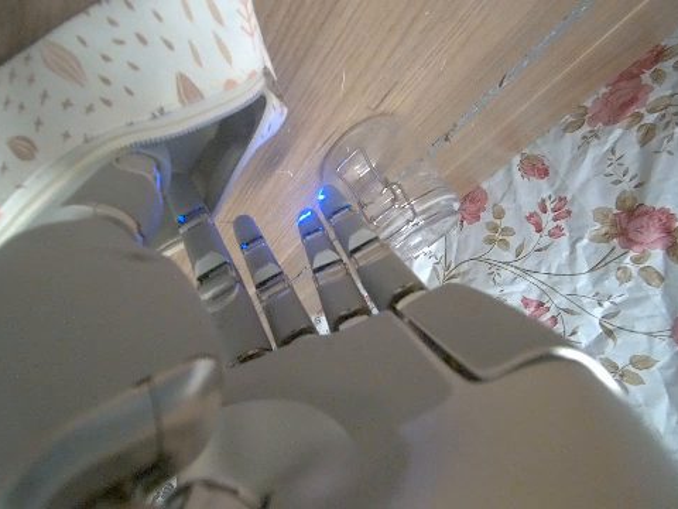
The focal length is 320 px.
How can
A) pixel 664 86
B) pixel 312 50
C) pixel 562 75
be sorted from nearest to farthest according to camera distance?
pixel 312 50
pixel 562 75
pixel 664 86

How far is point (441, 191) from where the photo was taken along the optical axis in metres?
0.224

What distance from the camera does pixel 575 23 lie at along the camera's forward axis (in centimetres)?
29.9

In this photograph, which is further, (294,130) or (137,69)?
(294,130)

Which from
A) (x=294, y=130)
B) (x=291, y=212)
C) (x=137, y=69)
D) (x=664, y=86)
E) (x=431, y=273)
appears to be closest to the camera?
(x=137, y=69)

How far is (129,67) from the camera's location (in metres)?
0.094

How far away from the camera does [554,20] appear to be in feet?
0.905

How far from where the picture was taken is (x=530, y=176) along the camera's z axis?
52.9 cm

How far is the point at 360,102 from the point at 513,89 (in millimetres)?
197

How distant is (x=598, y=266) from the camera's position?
0.481 m

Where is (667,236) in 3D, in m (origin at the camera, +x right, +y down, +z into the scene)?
(0.384, -0.018, 0.440)

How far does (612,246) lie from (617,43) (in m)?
0.223

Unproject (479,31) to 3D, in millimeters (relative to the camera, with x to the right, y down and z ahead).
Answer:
(93, -139, 235)

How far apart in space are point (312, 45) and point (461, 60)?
5.33 inches

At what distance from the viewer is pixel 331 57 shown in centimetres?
17.7

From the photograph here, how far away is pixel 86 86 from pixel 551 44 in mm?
354

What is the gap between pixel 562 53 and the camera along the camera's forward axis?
33.0 centimetres

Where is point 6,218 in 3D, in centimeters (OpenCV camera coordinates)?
(-12.4, -1.2, 10.2)

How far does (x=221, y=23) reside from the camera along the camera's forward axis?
10.3cm

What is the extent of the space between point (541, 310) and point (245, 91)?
0.546 meters

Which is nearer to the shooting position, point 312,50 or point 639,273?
point 312,50

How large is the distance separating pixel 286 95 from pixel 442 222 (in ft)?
0.430
